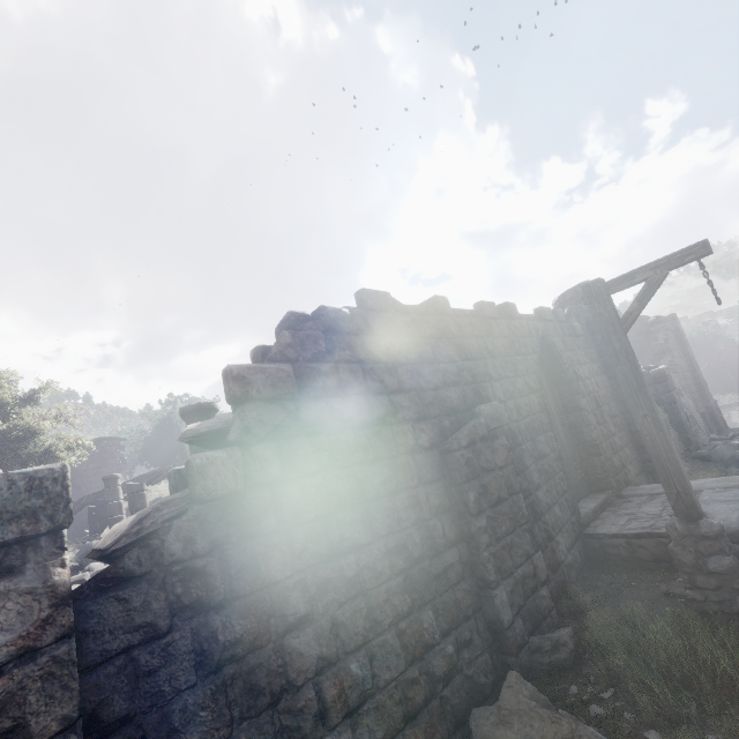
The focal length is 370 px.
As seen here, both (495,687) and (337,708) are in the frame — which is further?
(495,687)

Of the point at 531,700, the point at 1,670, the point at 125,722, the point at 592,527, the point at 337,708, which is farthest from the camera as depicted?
the point at 592,527

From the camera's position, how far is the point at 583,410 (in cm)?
923

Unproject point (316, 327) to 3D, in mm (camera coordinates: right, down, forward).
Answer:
(-647, -519, 4547)

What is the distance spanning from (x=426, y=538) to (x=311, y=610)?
170cm

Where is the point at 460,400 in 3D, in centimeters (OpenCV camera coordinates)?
(144, 49, 586)

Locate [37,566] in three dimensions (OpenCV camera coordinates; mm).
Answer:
(-1902, 1128, 2117)

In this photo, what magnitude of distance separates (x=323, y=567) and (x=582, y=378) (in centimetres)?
900

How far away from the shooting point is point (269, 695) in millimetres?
2930

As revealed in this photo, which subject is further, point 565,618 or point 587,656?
point 565,618

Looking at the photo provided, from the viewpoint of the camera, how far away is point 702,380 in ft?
70.3

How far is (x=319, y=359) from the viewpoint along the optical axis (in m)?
4.38

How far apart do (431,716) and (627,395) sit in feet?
15.6

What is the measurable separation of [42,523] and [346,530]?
2509mm

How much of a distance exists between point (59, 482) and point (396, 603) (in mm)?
3307

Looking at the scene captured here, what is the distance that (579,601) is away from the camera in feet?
18.9

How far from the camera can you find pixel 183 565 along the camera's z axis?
2.84m

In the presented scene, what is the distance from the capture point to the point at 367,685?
3.47 metres

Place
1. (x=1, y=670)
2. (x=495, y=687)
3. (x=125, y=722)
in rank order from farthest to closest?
(x=495, y=687) → (x=125, y=722) → (x=1, y=670)

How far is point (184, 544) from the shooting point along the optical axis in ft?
9.49

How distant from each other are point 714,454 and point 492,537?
40.8ft

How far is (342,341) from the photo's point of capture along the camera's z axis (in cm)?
472

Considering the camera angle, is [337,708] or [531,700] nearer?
[337,708]
